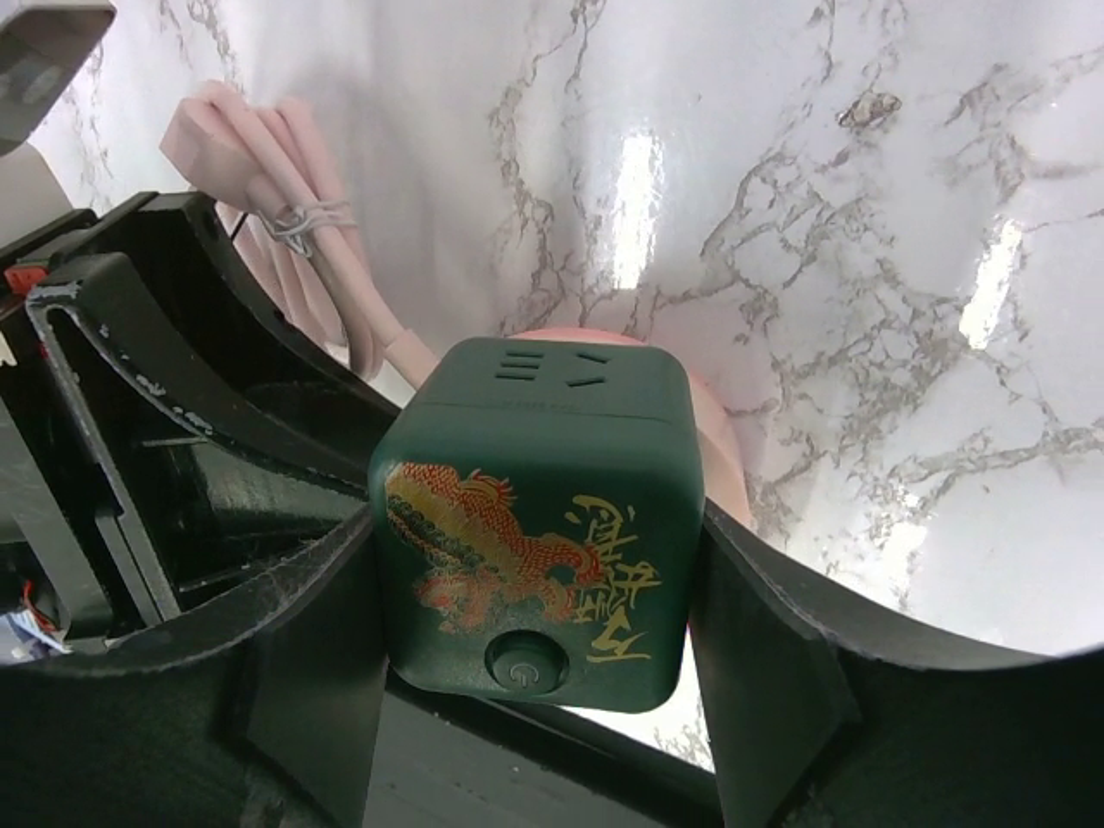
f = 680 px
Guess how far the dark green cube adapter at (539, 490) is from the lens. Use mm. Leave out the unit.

109

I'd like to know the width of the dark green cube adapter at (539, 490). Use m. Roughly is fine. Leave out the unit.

0.05

